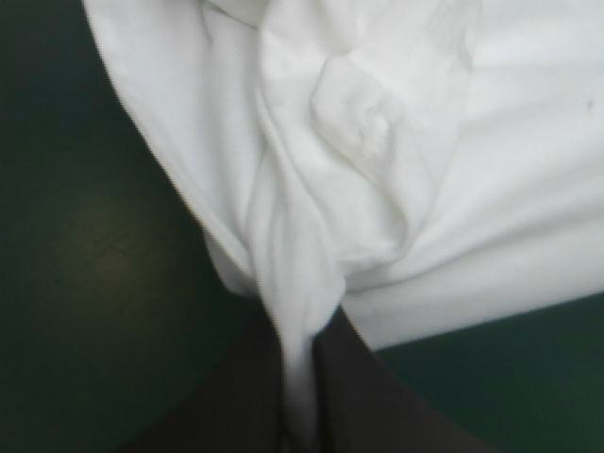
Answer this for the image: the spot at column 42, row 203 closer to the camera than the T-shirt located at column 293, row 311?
No

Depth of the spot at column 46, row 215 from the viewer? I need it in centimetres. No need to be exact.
About 18 cm

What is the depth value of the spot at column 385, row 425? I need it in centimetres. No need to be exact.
About 6 cm

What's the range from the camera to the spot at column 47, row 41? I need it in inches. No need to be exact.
About 7 in

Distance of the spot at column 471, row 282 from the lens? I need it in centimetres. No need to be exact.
About 15 cm

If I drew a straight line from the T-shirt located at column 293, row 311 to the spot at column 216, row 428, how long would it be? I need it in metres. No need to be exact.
About 0.04 m

